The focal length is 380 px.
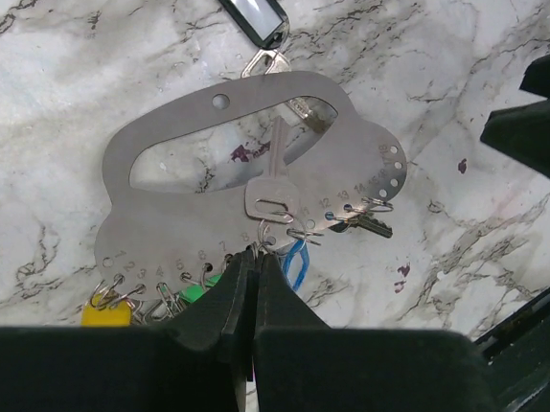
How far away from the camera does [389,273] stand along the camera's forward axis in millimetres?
244

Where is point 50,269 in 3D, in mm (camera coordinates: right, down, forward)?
(-104, 30, 171)

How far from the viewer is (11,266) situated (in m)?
0.17

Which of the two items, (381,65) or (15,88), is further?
(381,65)

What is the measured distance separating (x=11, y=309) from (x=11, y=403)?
0.571 ft

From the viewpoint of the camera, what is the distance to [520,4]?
0.788 feet

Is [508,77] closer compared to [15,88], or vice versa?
[15,88]

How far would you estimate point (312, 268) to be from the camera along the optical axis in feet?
0.73

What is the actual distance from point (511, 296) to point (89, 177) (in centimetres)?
31.1

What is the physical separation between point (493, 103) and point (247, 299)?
0.23 meters

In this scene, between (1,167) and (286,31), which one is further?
(286,31)

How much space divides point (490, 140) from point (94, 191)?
176mm

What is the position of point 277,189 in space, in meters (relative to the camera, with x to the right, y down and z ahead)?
(0.001, -0.007, 0.169)

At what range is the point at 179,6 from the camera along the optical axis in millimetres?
170

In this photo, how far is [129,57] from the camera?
0.548 ft

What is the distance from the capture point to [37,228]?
0.17 meters

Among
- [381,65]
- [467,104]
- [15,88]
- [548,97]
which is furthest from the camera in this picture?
[467,104]

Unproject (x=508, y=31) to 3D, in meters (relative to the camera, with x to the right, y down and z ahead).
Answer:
(0.150, -0.112, 0.241)

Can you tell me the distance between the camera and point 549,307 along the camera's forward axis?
31.6 centimetres

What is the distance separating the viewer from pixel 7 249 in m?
0.16

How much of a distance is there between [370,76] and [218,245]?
0.420 ft

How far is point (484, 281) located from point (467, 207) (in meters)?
0.07

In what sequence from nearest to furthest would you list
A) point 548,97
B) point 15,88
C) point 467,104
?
point 15,88, point 548,97, point 467,104
